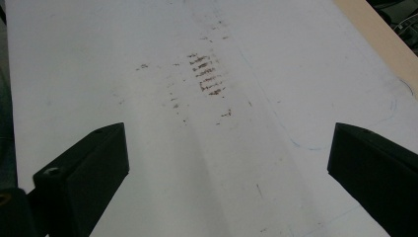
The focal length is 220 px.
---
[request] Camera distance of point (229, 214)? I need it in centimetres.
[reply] 22.8 centimeters
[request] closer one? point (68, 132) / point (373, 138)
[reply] point (373, 138)
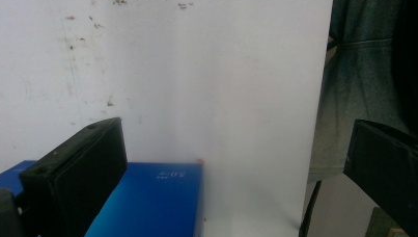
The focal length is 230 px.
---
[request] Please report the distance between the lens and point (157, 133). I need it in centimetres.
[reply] 29.1 centimeters
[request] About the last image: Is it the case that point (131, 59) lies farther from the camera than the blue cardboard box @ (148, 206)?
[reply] yes
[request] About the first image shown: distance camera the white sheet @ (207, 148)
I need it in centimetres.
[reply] 25.4 centimeters
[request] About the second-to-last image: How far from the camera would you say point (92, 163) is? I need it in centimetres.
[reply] 6.8 centimeters
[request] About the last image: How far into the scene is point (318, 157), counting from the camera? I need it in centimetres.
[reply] 42.5 centimeters
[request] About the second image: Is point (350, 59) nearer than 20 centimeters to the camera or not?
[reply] no
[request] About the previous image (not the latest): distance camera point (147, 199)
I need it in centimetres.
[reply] 22.8 centimeters
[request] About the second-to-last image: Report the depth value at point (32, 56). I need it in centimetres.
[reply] 28.4 centimeters
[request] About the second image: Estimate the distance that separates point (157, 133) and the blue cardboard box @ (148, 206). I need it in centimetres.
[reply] 9.6 centimeters
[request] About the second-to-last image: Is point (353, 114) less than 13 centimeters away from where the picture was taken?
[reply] no
